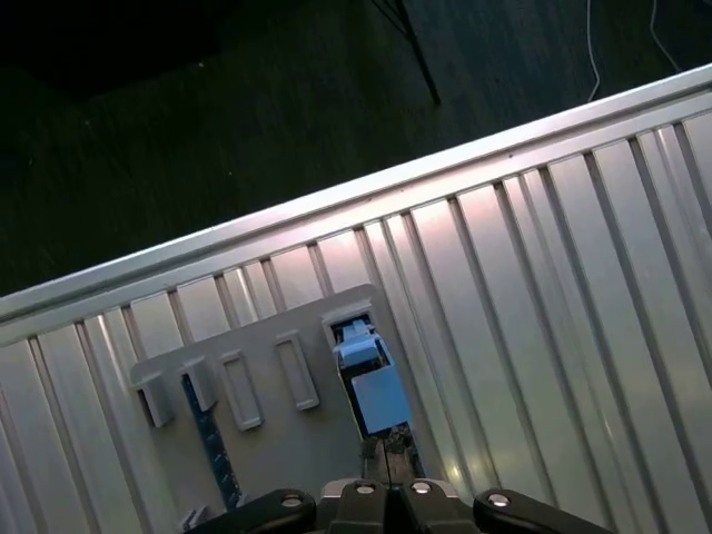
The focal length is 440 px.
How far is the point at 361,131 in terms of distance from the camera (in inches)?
45.81

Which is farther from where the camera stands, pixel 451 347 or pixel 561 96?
pixel 561 96

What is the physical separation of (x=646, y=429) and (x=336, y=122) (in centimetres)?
100.5

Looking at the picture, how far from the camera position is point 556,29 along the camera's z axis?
1.200 meters

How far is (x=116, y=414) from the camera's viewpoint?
349 millimetres

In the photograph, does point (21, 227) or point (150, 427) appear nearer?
point (150, 427)

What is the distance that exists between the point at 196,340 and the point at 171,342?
2.0 cm

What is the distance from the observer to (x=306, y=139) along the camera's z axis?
1.160m

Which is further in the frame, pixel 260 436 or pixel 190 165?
pixel 190 165

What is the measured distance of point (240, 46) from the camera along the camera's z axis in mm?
1164

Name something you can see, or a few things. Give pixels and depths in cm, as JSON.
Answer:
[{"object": "disk", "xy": [371, 384], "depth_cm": 19.6}]

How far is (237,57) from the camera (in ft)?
3.818

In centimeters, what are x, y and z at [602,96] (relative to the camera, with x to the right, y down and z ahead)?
(67.2, -48.0, 118.9)

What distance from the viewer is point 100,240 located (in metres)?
1.145

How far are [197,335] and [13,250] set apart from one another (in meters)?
1.114

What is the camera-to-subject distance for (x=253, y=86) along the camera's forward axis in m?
1.163

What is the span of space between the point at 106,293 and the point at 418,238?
0.839 feet

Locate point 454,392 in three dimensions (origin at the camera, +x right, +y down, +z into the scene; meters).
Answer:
(0.079, 0.097, 0.356)
